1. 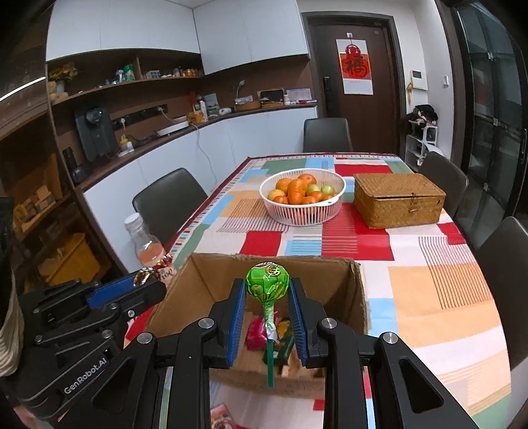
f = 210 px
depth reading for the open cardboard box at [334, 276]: 24.7 centimetres.
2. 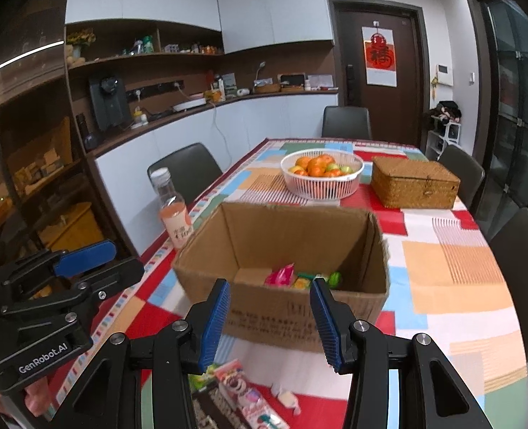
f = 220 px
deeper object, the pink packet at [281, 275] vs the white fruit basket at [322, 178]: The white fruit basket.
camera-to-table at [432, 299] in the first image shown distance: 27.7 centimetres.
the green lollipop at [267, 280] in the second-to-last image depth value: 11.0 centimetres.
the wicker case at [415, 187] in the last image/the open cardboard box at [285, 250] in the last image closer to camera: The open cardboard box.
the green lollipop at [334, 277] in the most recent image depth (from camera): 32.6 centimetres.
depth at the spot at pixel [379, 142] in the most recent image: 104.0 centimetres.
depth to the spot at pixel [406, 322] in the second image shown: 26.4 centimetres.
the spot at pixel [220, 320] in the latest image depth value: 9.4 centimetres.
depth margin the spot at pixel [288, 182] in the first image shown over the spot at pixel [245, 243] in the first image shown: 13.8 centimetres.
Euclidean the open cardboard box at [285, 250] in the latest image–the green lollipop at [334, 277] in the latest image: 9.3 centimetres.
